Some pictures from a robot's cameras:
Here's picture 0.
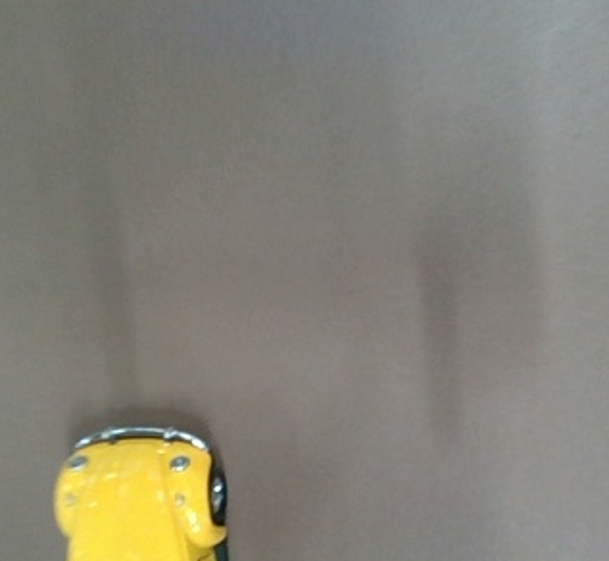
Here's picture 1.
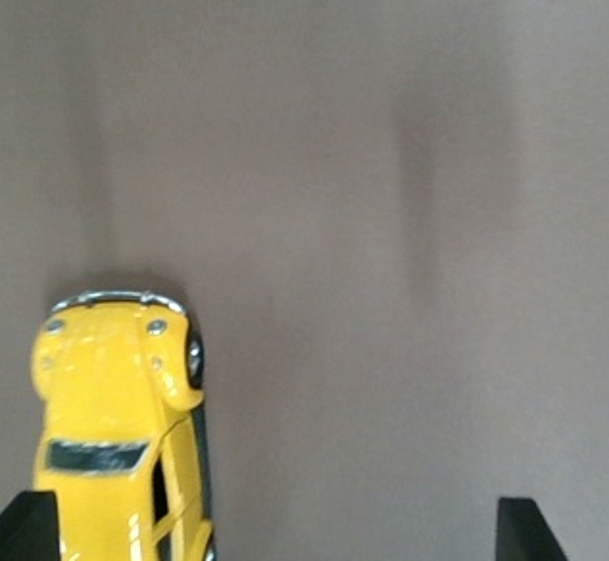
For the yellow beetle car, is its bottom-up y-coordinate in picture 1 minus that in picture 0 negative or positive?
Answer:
positive
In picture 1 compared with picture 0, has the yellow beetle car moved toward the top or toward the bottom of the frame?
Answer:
toward the top
